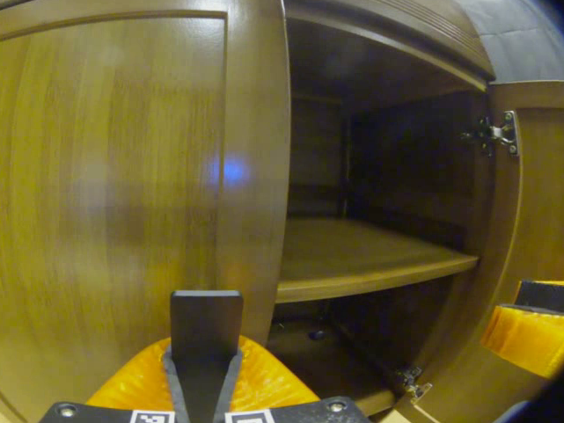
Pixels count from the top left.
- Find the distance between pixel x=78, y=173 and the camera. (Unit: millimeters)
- 118 millimeters.
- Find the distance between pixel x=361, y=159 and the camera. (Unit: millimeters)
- 546 millimeters.
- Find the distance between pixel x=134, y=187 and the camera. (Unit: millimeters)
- 130 millimeters.
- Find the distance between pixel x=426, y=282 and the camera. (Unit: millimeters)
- 365 millimeters.
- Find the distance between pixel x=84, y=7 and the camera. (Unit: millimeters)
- 95 millimeters.
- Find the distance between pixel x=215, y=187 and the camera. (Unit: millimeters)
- 144 millimeters.
